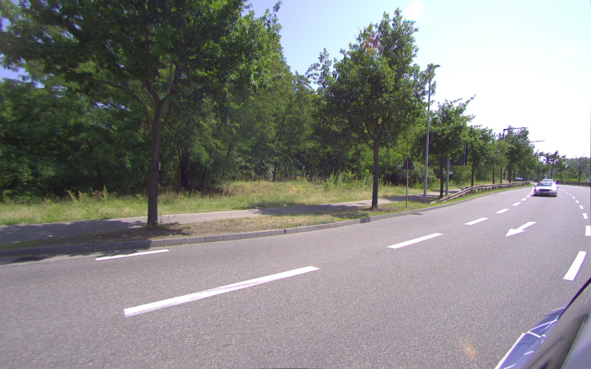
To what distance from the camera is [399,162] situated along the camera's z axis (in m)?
34.4

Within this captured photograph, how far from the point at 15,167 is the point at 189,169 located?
8.65 meters

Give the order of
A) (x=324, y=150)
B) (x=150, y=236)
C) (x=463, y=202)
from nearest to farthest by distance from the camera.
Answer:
(x=150, y=236), (x=463, y=202), (x=324, y=150)

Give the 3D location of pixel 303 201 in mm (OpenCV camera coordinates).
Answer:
(682, 1111, 17361)

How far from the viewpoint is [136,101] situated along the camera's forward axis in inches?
307

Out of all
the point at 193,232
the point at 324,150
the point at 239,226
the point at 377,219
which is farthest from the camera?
the point at 324,150

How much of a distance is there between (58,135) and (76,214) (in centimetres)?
977

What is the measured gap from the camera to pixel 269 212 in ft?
42.8

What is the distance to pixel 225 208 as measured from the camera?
44.7 feet

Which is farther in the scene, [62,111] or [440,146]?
[440,146]

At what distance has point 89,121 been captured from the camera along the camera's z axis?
580 inches

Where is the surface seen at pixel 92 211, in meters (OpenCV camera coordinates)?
(-7.26, 1.06, 11.15)

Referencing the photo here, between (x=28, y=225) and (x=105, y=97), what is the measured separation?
4.90m

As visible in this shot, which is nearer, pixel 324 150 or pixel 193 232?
pixel 193 232

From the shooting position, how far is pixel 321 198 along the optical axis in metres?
19.4

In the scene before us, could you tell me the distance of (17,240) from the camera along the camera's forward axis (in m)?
7.61

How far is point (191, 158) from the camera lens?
20423mm

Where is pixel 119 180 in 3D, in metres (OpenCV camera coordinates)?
(-9.52, -0.04, 16.91)

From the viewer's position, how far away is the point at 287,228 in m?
9.63

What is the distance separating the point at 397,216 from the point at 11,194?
17269mm

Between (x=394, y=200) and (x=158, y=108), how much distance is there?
55.3 feet

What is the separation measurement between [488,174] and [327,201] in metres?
56.1

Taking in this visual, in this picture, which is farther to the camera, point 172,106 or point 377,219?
point 377,219
